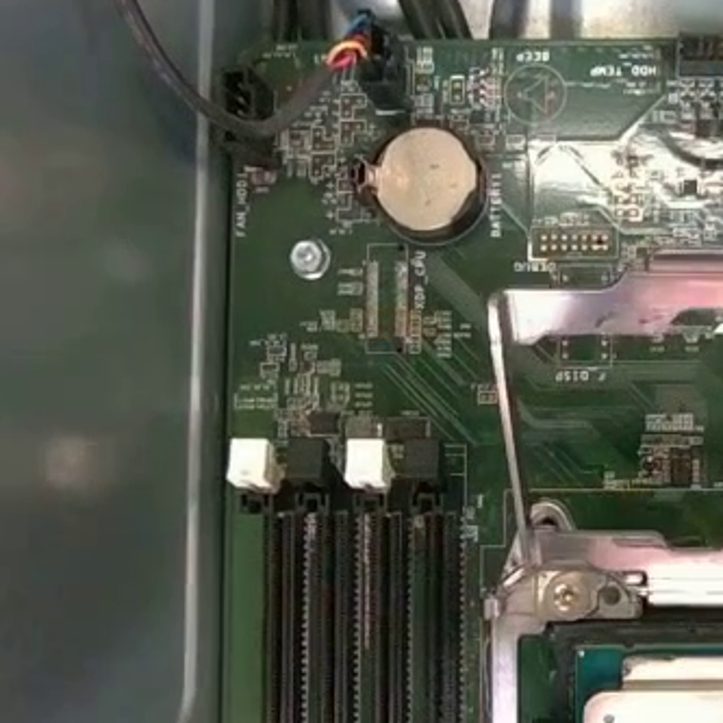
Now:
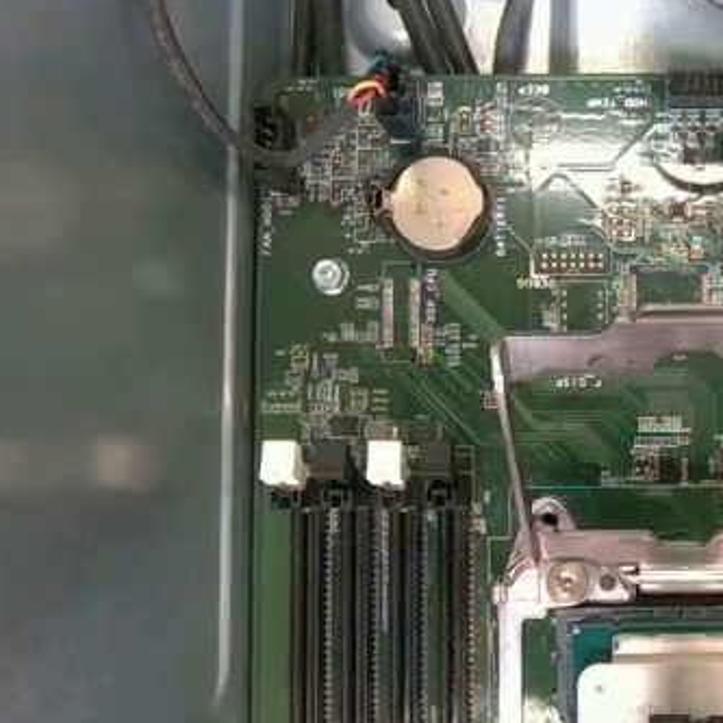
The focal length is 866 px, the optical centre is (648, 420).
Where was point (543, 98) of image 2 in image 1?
[543, 65]
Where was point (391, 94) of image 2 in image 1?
[375, 57]
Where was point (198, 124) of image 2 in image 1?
[161, 89]
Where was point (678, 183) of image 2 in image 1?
[690, 158]
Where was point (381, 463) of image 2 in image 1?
[361, 463]
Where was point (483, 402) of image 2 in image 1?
[476, 397]
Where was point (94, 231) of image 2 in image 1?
[32, 200]
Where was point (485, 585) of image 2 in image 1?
[477, 598]
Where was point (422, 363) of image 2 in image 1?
[409, 354]
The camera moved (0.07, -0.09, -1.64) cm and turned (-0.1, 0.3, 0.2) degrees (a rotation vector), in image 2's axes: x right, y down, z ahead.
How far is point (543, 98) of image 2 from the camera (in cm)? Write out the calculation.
In image 1: (543, 65)
Lens distortion: small
With the camera's turn undone = (543, 65) rotated by (0.1, -0.3, -0.2) degrees = (537, 63)
Shift in y = 63 - 98 = -35 px
Pixels from centre = 63 - 420 = -357 px
Depth = (focal length · move down - pixels from centre · move ahead) / shift = (866 · (-0.09) - (-357) · (-1.64)) / (-35) = (-77.94 - 585.48) / (-35) = -663.42 / (-35) = 19.0 cm
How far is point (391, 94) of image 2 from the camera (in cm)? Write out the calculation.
In image 1: (375, 57)
Lens distortion: small
With the camera's turn undone = (375, 57) rotated by (0.1, -0.3, -0.2) degrees = (369, 56)
Shift in y = 56 - 94 = -38 px
Pixels from centre = 56 - 420 = -364 px
Depth = (focal length · move down - pixels from centre · move ahead) / shift = (866 · (-0.09) - (-364) · (-1.64)) / (-38) = (-77.94 - 596.96) / (-38) = -674.9 / (-38) = 17.8 cm
